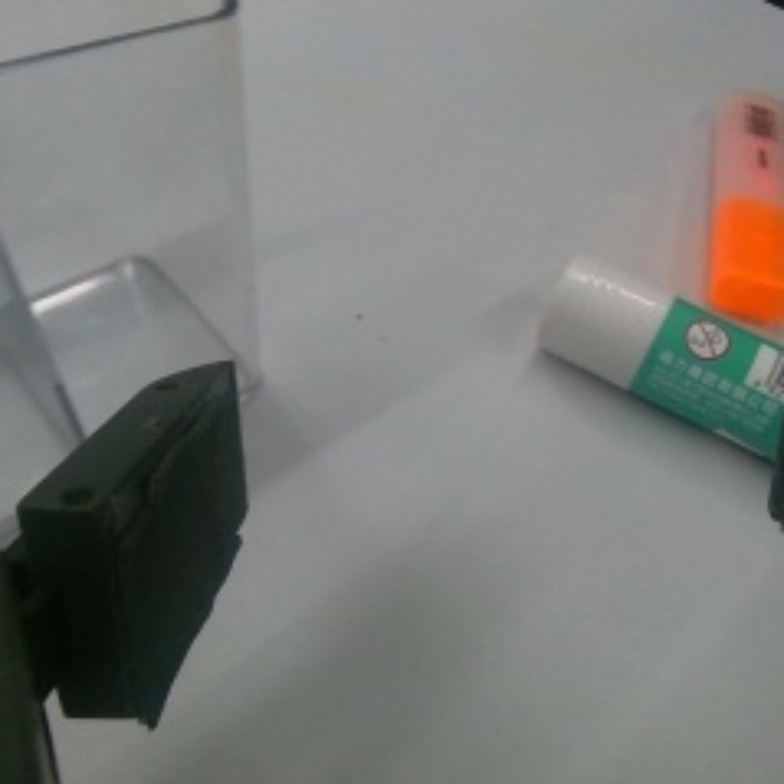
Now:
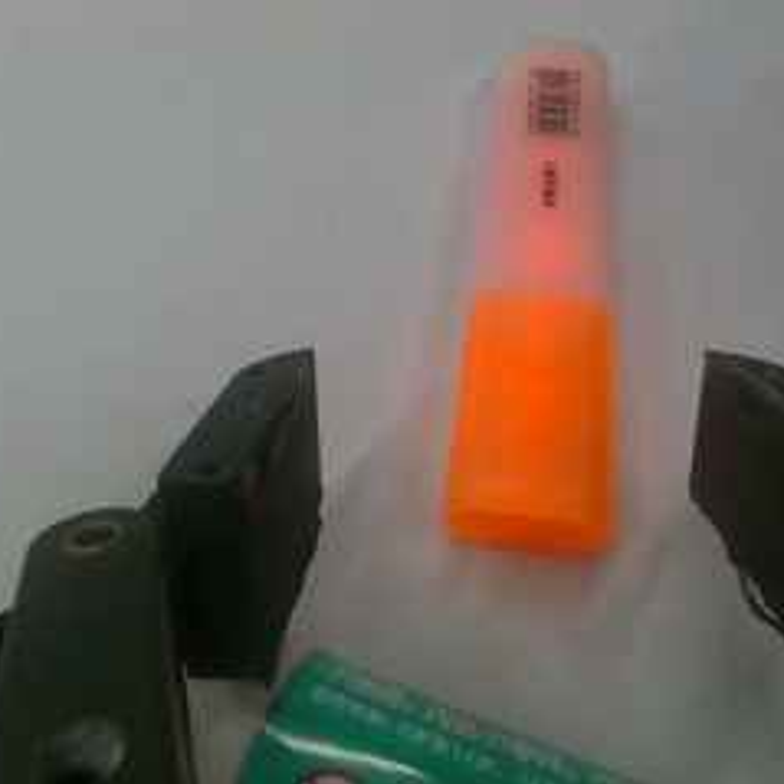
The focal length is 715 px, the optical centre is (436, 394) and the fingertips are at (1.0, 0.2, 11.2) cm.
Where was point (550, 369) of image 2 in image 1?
[770, 232]
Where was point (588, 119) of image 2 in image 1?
[780, 134]
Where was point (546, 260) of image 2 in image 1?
[763, 190]
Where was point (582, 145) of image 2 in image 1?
[778, 144]
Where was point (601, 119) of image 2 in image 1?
out of view
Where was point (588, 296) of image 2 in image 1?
out of view
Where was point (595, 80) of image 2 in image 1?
[781, 116]
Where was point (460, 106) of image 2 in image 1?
[689, 125]
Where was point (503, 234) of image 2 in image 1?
[738, 176]
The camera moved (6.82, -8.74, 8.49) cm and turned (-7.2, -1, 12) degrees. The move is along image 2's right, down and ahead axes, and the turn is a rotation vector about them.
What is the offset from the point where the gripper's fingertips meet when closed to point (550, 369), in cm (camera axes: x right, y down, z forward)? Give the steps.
Match in image 1: (770, 232)
Lens distortion: small
Without the rotation = (770, 232) rotated by (7.2, 1, -12) degrees = (747, 61)
Parallax in y = 61 - 369 = -308 px
Pixels from centre = 61 - 394 = -333 px
Depth = (focal length · move down - pixels from centre · move ahead) / parallax = (715 · (-8.74) - (-333) · 8.49) / (-308) = (-6249.1 - (-2827.17)) / (-308) = -3421.93 / (-308) = 11.1 cm
Right of the camera = (x - centre x) · depth / focal length = (550 - 436) · 11.1 / 715 = 1.8 cm
Down from the camera = (y - centre y) · depth / focal length = (369 - 394) · 11.1 / 715 = -0.4 cm
From the fingertips = (right, down, depth) - fingertips = (1.8, -0.4, 11.1) - (1.0, 0.2, 11.2) = (0.8, -0.6, -0.1) cm
Would closing now pinch that exact spot? yes
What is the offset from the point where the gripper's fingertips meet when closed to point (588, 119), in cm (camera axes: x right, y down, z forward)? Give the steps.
Match in image 1: (780, 134)
Lens distortion: small
Without the rotation = (780, 134) rotated by (7.2, 1, -12) degrees = (742, -49)
Parallax in y = -49 - 119 = -168 px
Pixels from centre = -49 - 394 = -443 px
Depth = (focal length · move down - pixels from centre · move ahead) / parallax = (715 · (-8.74) - (-443) · 8.49) / (-168) = (-6249.1 - (-3761.07)) / (-168) = -2488.03 / (-168) = 14.8 cm
Right of the camera = (x - centre x) · depth / focal length = (588 - 436) · 14.8 / 715 = 3.1 cm
Down from the camera = (y - centre y) · depth / focal length = (119 - 394) · 14.8 / 715 = -5.7 cm
From the fingertips = (right, down, depth) - fingertips = (3.1, -5.7, 14.8) - (1.0, 0.2, 11.2) = (2.1, -5.9, 3.6) cm
Would closing now pinch that exact spot? no
